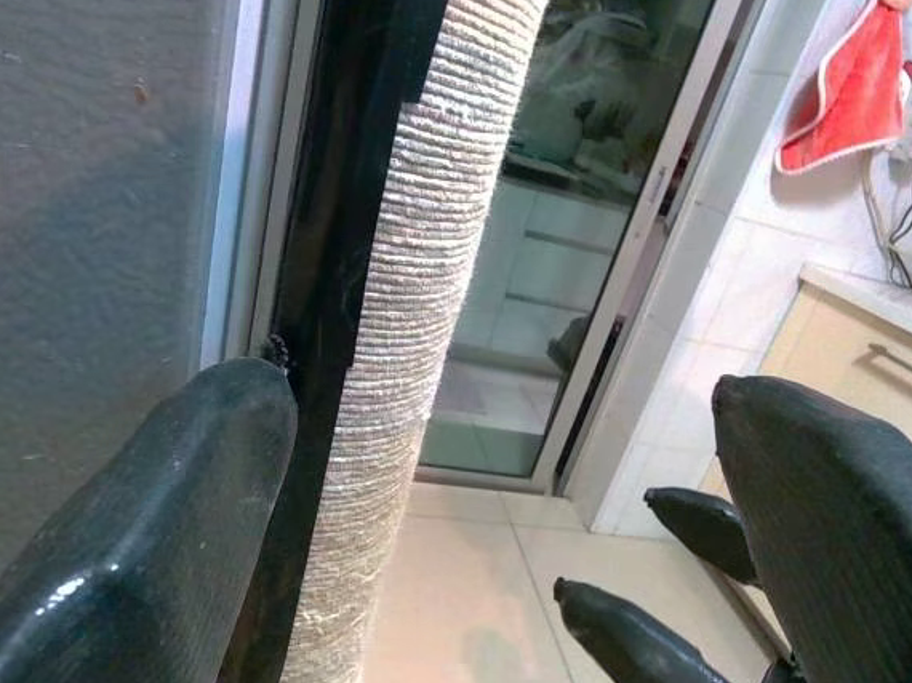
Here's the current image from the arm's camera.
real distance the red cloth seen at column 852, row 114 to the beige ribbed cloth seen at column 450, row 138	1216 millimeters
